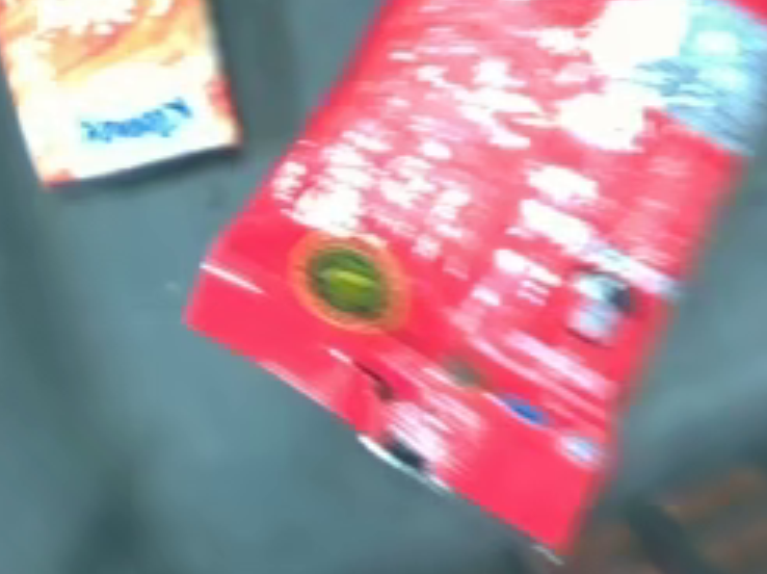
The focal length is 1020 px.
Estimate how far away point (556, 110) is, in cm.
24.7
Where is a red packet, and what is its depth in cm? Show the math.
Position in the image: (444, 272)
Opposite edges: (350, 72), (692, 258)
Size in pixels = √((692 − 350)² + (258 − 72)²) = 389 px
True size ≈ 9.6 cm
Depth = focal length × true size ÷ size in pixels = 1020 × 9.6 ÷ 389 = 25.2 cm
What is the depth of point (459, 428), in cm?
25.3
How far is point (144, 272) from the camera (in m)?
0.275
